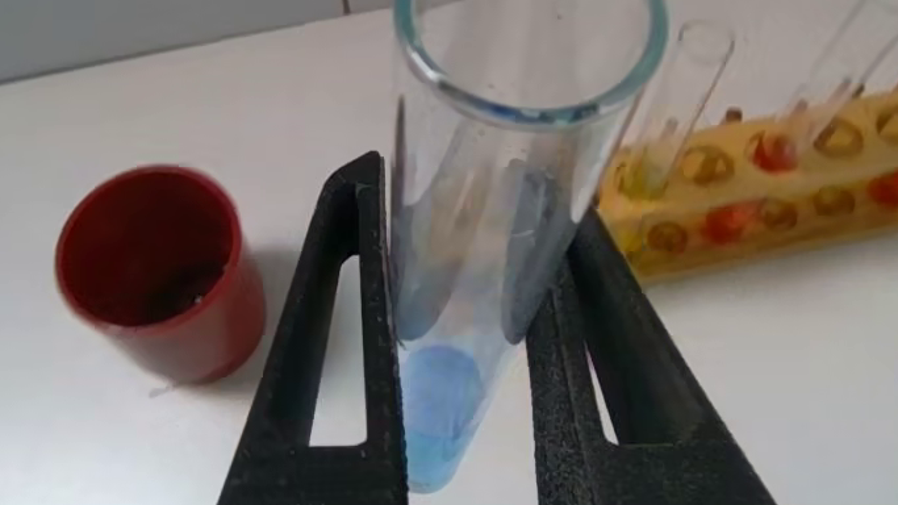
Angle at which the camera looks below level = 63 deg
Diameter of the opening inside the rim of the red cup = 7.6 cm
